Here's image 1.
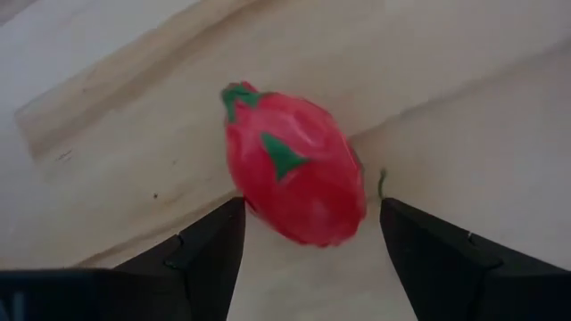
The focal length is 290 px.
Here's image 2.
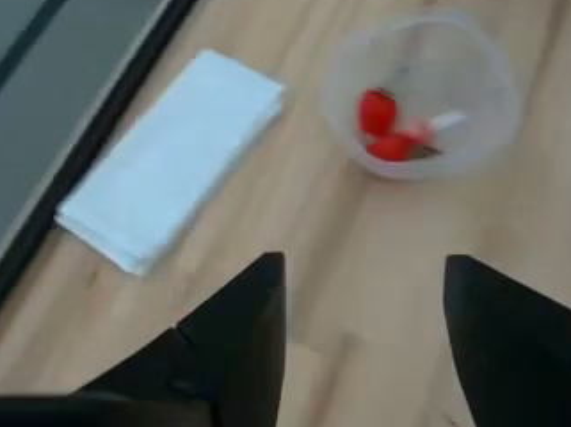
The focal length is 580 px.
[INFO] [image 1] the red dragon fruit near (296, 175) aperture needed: 4.7 centimeters
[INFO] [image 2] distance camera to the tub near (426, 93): 58.5 centimeters
